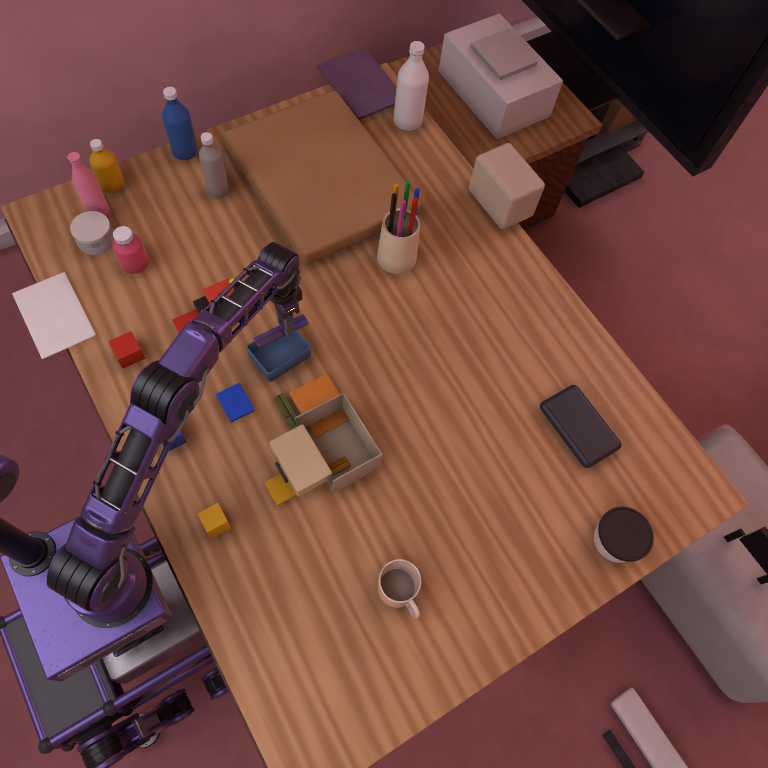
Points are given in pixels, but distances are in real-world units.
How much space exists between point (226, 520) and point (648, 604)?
4.975 ft

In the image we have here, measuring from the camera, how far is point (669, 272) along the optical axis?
292.9cm

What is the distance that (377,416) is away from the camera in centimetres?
174.5

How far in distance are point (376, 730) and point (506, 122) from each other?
1.94 meters

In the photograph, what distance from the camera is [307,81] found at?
2991 millimetres

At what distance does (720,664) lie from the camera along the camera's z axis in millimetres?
2122

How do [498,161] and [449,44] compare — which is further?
[449,44]

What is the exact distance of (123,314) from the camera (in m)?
1.82

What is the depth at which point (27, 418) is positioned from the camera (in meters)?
2.47

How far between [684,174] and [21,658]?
10.209 feet

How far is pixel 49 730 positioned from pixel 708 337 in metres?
2.57

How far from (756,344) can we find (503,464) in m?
1.66

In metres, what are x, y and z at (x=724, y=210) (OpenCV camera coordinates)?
(1.497, -0.763, 3.095)

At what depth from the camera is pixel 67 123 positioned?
254.0 centimetres

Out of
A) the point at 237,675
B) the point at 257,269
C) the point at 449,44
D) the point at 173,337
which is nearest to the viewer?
the point at 257,269

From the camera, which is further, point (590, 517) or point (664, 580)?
point (664, 580)

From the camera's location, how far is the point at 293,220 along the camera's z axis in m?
1.91

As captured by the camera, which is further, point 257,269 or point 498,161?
point 498,161

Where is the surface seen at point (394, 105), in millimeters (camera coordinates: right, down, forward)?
(33, -870, 2198)

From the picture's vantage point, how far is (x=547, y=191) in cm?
279.5

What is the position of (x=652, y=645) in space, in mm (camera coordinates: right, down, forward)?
(869, 846, 2278)

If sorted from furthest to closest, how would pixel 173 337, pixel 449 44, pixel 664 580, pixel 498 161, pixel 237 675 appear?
pixel 449 44 → pixel 664 580 → pixel 498 161 → pixel 173 337 → pixel 237 675

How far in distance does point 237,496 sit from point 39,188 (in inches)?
69.69
